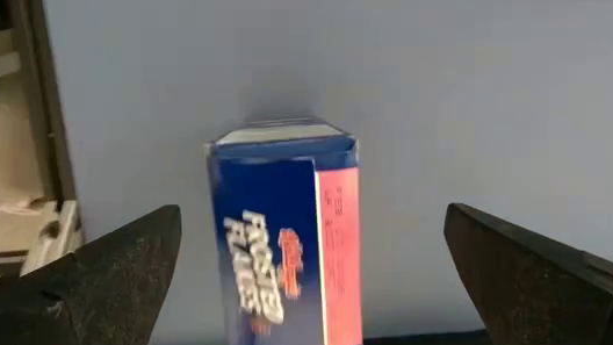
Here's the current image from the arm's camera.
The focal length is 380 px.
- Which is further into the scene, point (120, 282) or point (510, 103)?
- point (510, 103)
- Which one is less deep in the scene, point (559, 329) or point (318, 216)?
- point (559, 329)
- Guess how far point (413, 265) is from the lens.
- 25.7 cm
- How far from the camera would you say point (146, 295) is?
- 8.5 cm
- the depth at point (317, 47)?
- 22.1 cm
